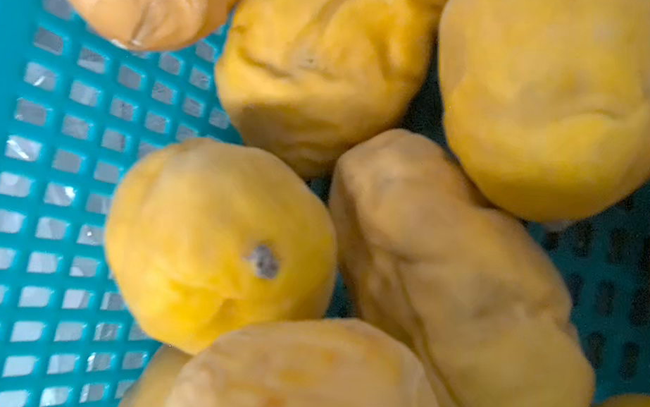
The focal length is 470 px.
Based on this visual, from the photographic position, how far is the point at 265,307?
108 mm

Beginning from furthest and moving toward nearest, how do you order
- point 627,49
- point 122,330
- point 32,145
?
point 122,330, point 32,145, point 627,49

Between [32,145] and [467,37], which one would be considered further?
[32,145]

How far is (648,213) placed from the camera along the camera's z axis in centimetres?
14.4

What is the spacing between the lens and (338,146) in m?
0.15

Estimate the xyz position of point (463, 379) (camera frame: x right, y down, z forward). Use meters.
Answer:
(0.032, 0.038, 0.110)

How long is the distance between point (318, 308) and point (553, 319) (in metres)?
0.06

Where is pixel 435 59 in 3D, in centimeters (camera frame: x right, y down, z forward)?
(3.6, -4.4, 15.9)

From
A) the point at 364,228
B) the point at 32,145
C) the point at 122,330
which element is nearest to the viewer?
the point at 364,228

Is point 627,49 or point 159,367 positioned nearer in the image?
point 627,49

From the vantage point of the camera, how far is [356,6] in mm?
137

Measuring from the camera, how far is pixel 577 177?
107 mm

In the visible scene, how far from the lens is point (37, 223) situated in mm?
146

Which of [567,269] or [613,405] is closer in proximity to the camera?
[613,405]

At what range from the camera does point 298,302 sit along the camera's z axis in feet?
0.37

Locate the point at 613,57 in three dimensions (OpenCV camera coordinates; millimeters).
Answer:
(59, -28, 100)

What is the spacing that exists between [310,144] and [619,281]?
0.10 metres

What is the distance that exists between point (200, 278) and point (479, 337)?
0.214 ft

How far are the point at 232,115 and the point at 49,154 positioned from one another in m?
0.06

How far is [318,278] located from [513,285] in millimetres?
46

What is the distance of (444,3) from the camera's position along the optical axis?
0.14 metres

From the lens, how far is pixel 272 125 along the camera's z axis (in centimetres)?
14.6

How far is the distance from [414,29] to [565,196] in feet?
0.20
